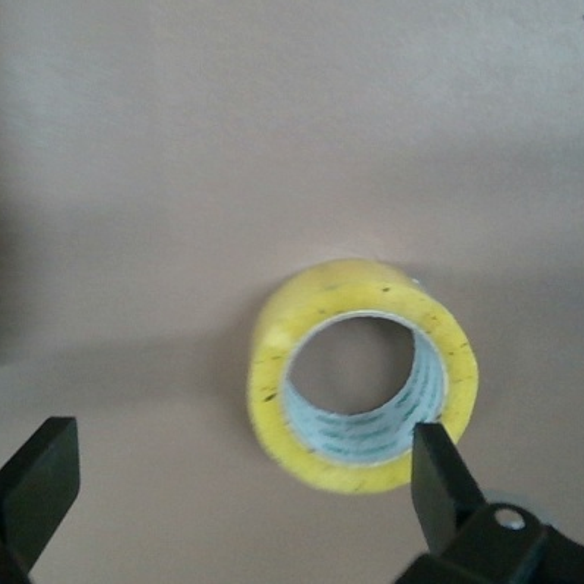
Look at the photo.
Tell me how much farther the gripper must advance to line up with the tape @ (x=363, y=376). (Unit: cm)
approx. 15.7 centimetres
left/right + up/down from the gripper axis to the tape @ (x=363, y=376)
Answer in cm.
right by 5.6 centimetres / down by 3.0 centimetres
